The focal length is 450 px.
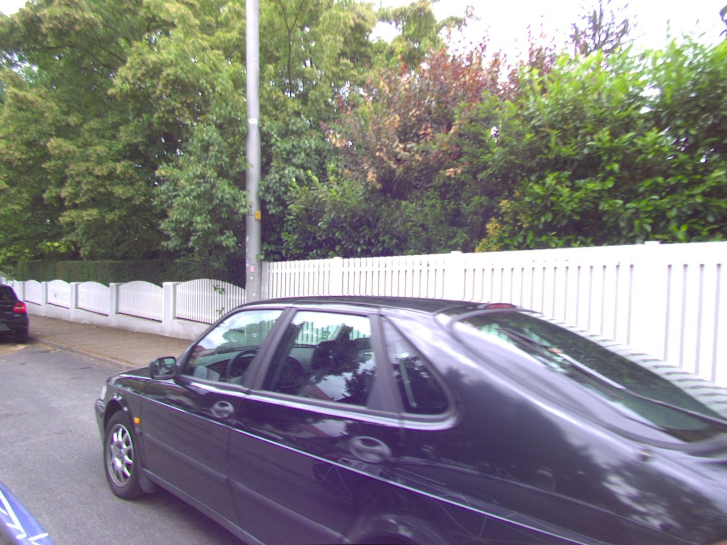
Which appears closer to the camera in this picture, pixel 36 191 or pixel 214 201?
pixel 214 201

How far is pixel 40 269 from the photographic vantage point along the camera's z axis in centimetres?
1973

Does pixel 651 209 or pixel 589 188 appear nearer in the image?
pixel 651 209

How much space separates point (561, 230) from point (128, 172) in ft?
29.9

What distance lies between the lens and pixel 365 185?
7811mm

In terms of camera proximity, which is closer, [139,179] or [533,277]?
[533,277]

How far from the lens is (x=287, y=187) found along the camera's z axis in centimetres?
790

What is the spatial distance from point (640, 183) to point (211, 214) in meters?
6.44

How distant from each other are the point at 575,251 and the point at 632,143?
118cm

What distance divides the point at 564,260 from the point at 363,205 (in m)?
3.04

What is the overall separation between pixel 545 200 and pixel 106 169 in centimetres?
936

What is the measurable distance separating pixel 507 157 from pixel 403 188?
1.67 metres

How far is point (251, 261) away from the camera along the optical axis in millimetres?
8066

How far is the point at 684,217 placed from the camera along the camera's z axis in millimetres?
4401

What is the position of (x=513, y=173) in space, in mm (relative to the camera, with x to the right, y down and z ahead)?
(1803, -1157, 5442)

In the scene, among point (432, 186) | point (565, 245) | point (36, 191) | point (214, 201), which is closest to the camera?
point (565, 245)

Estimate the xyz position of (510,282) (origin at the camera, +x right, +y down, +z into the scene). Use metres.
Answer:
(1.71, 0.11, 5.30)

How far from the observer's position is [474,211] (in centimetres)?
605

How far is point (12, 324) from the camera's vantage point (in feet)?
35.6

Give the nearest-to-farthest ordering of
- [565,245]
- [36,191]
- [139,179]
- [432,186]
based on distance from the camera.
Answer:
[565,245] < [432,186] < [139,179] < [36,191]

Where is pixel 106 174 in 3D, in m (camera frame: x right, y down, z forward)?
(-5.77, -2.14, 10.15)

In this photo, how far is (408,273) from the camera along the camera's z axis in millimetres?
6295

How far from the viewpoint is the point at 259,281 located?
26.6ft
